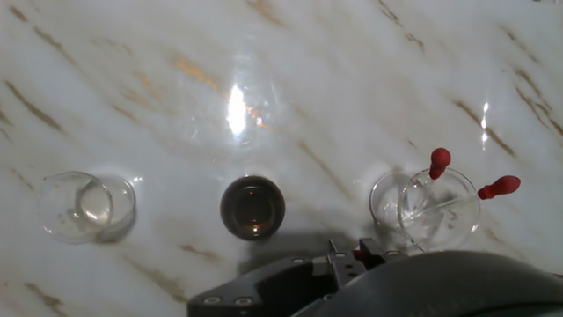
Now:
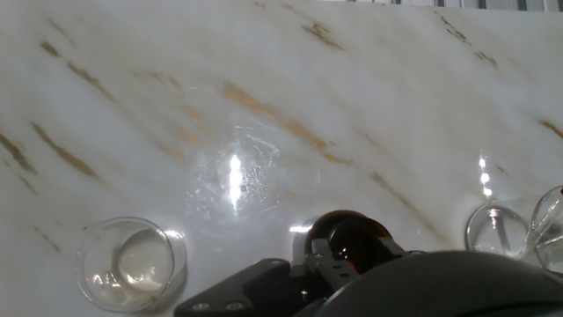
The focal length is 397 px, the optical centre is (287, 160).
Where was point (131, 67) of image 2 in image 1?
[90, 34]
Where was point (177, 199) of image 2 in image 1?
[129, 153]
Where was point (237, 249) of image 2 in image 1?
[178, 197]
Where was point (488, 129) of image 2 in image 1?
[406, 107]
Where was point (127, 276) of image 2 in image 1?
[87, 212]
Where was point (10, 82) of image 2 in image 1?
out of view
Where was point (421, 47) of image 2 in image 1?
[356, 27]
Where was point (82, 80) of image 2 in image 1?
[47, 44]
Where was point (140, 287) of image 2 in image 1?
[96, 221]
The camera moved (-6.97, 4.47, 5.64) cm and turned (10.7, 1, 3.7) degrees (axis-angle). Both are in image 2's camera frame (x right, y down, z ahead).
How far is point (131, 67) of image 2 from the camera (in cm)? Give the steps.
In image 1: (90, 34)
Lens distortion: small
With the camera's turn undone = (90, 34) rotated by (-10.7, -1, -3.7) degrees = (84, 124)
Parallax in y = 124 - 67 = 57 px
Pixels from centre = 124 - 160 = -36 px
Depth = (focal length × move down - pixels from centre × move ahead) / parallax = (397 × 4.47 - (-36) × 5.64) / 57 = (1774.59 - (-203.04)) / 57 = 1977.63 / 57 = 34.7 cm
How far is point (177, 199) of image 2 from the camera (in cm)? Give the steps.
In image 1: (129, 153)
Lens distortion: small
With the camera's turn undone = (129, 153) rotated by (-10.7, -1, -3.7) degrees = (120, 239)
Parallax in x = 120 - 177 = -57 px
Pixels from centre = 120 - 287 = -167 px
Depth = (focal length × move right - pixels from centre × move ahead) / parallax = (397 × (-6.97) - (-167) × 5.64) / (-57) = (-2767.09 - (-941.88)) / (-57) = -1825.21 / (-57) = 32.0 cm
